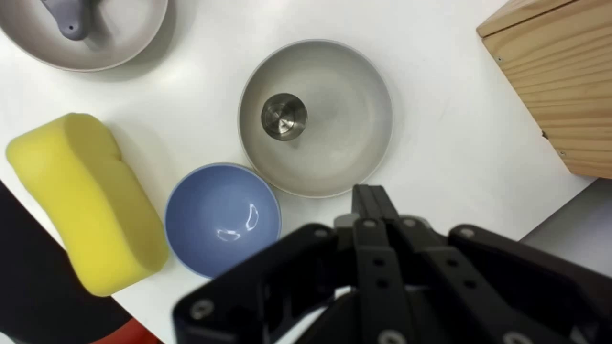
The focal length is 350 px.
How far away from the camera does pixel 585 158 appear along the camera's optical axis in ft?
1.772

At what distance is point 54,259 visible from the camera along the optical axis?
0.806 metres

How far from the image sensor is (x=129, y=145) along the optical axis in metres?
0.511

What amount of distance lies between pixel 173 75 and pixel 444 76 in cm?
40.9

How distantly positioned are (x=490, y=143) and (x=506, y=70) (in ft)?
0.379

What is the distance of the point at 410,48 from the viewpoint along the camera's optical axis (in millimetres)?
537

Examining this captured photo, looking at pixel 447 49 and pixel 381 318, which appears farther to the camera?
pixel 447 49

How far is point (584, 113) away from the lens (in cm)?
48.1

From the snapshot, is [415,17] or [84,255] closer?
[84,255]

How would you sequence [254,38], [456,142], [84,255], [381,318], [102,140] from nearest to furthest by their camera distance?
[381,318] < [84,255] < [102,140] < [254,38] < [456,142]

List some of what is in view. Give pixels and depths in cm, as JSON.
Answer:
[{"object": "wide beige dish", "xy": [348, 120], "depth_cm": 53.8}, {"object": "yellow sponge-like block", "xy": [71, 190], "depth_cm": 39.9}, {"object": "blue bowl", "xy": [220, 220], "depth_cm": 51.3}, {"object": "metal cup", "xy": [284, 117], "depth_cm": 44.8}]

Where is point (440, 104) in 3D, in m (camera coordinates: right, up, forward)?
(0.210, 0.107, 0.554)

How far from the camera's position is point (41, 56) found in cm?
45.0

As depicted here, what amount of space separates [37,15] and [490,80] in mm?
656

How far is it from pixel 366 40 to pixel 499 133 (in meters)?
0.264

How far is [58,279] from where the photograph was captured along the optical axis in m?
0.814

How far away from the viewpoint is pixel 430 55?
541mm

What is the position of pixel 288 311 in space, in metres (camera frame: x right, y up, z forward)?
(-0.006, -0.044, 0.112)
